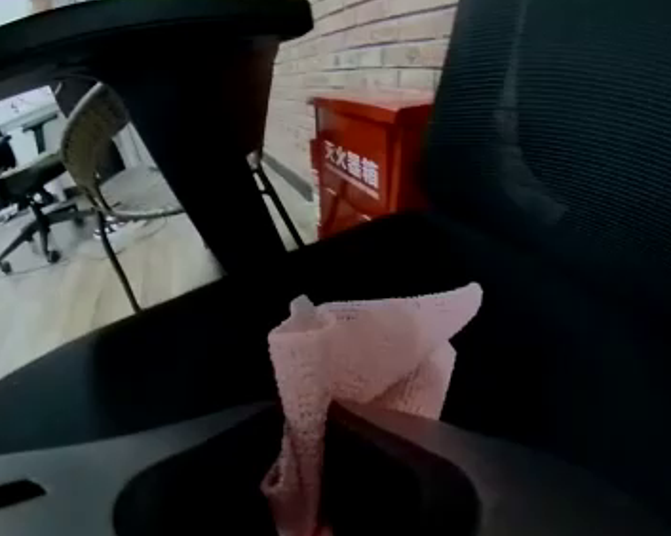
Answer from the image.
Q1. is point column 365, row 10 closer than 100 cm to the camera
A1. Yes.

Q2. Say the depth of the seat near column 166, row 348. Reply in plain English.
A2. Approximately 14.2 cm.

Q3. How far off is point column 156, row 202 from whoever took this picture? Reply in plain English.
A3. Its depth is about 51.5 cm.

